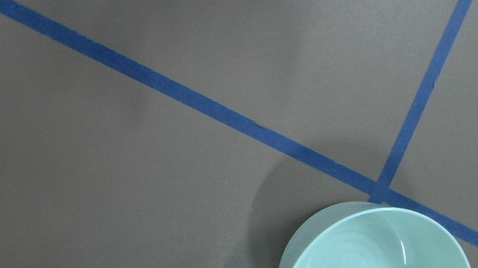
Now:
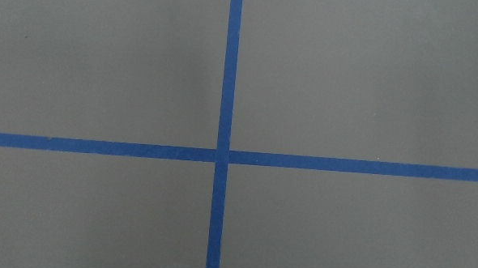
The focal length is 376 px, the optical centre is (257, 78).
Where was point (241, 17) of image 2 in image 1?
out of view
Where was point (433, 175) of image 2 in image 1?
[49, 33]
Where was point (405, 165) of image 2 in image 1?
[17, 5]
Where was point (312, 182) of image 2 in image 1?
out of view
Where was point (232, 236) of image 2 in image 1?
out of view
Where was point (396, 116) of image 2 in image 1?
out of view
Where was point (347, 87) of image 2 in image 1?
out of view
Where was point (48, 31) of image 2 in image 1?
out of view
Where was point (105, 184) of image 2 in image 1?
out of view
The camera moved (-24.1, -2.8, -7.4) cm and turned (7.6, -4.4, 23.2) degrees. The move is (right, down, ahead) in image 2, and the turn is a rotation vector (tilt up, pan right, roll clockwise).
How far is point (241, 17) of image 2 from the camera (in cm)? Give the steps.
Same point in image 1: out of view, so can't triangulate
Depth by eye ≈ 31.3 cm
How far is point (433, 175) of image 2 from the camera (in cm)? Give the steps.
Same point in image 1: (49, 33)
Lens distortion: small
With the camera's turn undone = (49, 33) rotated by (-7.6, 4.4, -23.2) degrees = (92, 160)
Parallax in x = 92 − 433 = -341 px
Pixels from centre = 92 − 257 = -165 px
Depth = (focal length × move right − pixels from centre × move ahead) / parallax = (376 × (-24.1) − (-165) × (-7.4)) / (-341) = (-9061.6 − 1221) / (-341) = -10282.6 / (-341) = 30.2 cm
